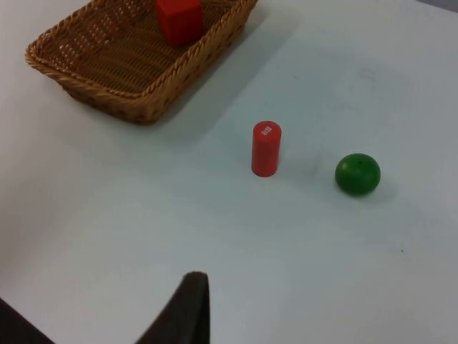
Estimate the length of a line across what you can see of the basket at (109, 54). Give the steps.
Real size ≈ 22.4 cm
Edge pixels: (27, 62), (213, 62)
Apparent size = 213 - 27 = 186 px
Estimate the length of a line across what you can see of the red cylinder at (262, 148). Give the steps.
Real size ≈ 2.8 cm
Edge pixels: (252, 147), (279, 150)
Apparent size = √((279 - 252)² + (150 - 147)²) = 27 px
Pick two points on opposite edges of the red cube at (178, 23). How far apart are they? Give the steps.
Real size ≈ 5.8 cm
Edge pixels: (159, 23), (202, 23)
Apparent size = 202 - 159 = 43 px
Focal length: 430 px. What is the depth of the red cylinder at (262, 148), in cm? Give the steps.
Distance = focal length · real size / apparent size = 430 · 2.8 / 27 = 44.6 cm
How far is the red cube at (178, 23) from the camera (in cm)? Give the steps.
Distance = focal length · real size / apparent size = 430 · 5.8 / 43 = 58.0 cm
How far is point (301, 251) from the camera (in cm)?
42.0
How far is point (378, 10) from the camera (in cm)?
64.7
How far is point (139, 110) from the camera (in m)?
0.48
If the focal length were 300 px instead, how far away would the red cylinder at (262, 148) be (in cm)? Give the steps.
Distance = focal length · real size / apparent size = 300 · 2.8 / 27 = 31.1 cm
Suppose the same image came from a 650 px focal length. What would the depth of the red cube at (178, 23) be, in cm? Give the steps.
Distance = focal length · real size / apparent size = 650 · 5.8 / 43 = 87.7 cm
